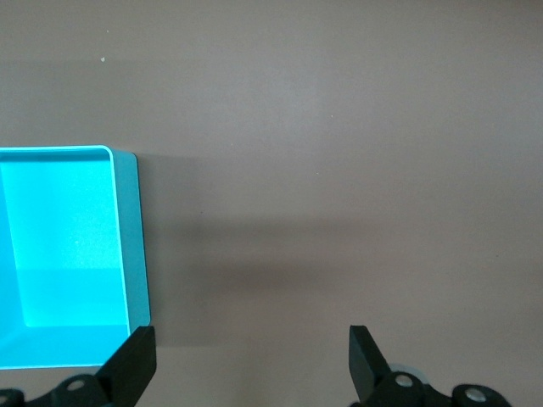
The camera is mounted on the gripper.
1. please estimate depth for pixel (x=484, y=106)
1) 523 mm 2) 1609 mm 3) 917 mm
1
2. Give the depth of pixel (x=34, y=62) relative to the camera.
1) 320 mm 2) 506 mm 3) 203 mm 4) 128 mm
2
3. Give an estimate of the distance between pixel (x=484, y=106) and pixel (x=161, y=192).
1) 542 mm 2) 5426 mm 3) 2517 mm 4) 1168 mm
1
